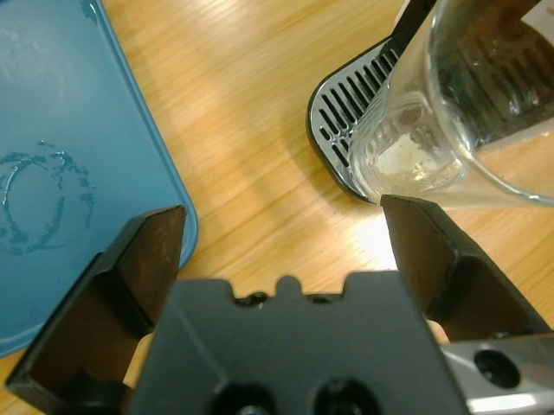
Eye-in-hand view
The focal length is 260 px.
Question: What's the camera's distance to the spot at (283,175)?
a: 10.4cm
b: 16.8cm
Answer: b

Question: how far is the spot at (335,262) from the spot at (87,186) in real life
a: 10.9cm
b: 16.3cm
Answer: b

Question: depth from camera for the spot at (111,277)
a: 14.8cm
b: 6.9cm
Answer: b

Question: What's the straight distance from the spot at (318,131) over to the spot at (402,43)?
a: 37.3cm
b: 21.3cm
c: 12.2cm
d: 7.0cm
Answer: d

